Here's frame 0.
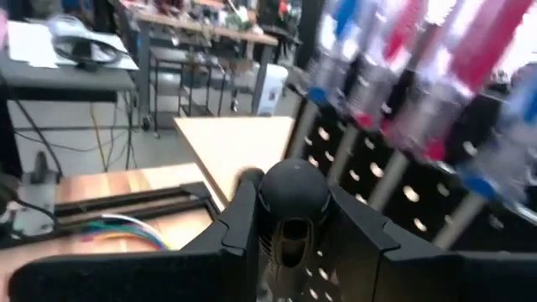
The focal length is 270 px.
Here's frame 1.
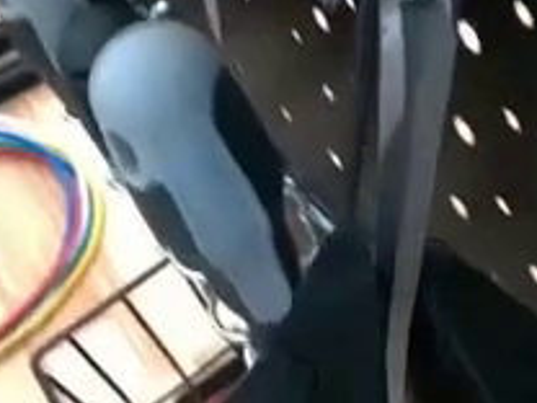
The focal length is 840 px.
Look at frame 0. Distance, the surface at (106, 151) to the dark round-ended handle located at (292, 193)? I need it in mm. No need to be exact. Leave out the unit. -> 2299
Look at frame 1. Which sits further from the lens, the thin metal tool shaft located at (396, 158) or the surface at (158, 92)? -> surface at (158, 92)
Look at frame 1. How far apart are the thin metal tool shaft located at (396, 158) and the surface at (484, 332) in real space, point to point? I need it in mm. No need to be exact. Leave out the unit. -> 19
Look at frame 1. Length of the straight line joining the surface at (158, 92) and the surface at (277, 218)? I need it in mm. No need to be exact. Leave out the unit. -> 37
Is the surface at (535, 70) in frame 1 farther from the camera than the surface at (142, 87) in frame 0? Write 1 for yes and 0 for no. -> 0
